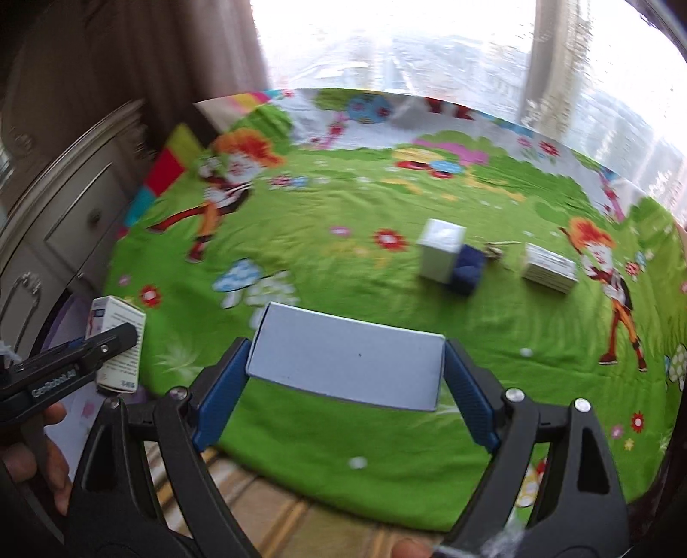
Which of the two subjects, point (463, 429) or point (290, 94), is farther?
point (290, 94)

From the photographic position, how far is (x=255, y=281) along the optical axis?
10.49 inches

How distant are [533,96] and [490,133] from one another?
0.173 m

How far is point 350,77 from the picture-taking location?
1.592 feet

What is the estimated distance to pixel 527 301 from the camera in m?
0.231

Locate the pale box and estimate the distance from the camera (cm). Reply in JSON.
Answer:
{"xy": [347, 362], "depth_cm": 10.3}

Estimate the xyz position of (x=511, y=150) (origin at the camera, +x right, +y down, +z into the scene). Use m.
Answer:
(0.315, -0.223, 0.400)

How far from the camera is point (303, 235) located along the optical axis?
305mm

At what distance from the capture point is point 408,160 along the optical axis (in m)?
0.405

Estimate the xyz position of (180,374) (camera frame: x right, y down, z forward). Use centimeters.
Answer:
(-16.0, 10.3, 20.1)

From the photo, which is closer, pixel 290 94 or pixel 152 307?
pixel 152 307

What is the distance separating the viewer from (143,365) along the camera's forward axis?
20.0 cm

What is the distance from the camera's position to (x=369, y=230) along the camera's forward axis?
0.997ft

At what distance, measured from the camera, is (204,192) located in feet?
1.175

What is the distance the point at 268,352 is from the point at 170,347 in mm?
193

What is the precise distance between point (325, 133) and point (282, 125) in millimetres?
87

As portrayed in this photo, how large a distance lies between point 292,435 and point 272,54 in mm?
707

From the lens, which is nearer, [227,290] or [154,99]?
[227,290]
